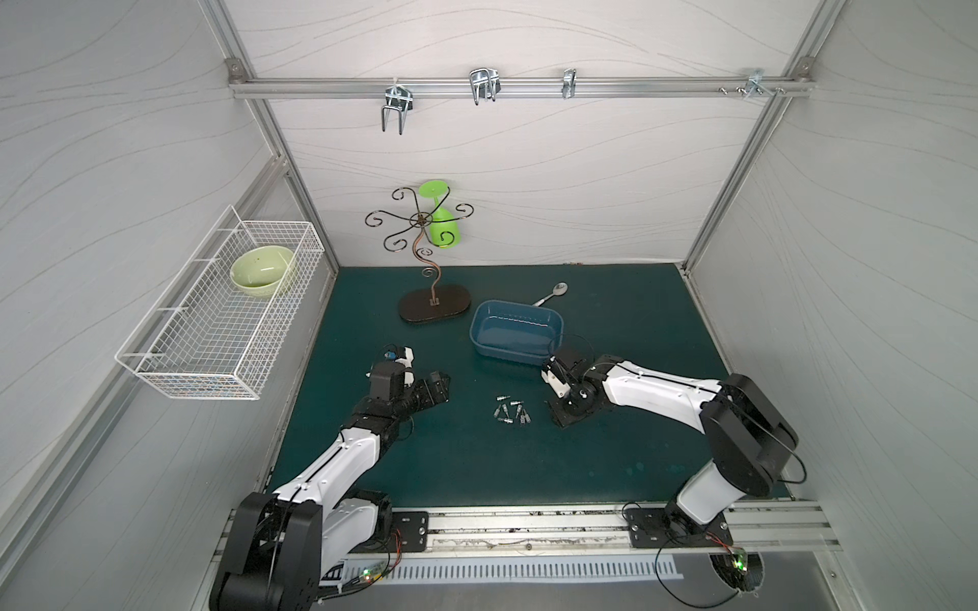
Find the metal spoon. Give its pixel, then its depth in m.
(560, 288), 1.161 m
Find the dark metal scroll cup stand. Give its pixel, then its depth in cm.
(420, 308), 109.3 cm
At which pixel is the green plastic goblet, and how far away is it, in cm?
(443, 232), 84.6 cm
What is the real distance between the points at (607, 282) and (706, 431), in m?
0.777
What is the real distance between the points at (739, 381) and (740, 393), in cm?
2.5
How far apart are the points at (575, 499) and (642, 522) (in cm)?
13.5
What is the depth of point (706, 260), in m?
1.205
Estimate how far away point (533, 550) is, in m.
0.735
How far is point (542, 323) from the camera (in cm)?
108.8
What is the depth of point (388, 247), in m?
0.826
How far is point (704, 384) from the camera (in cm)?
52.1
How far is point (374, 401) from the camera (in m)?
0.679
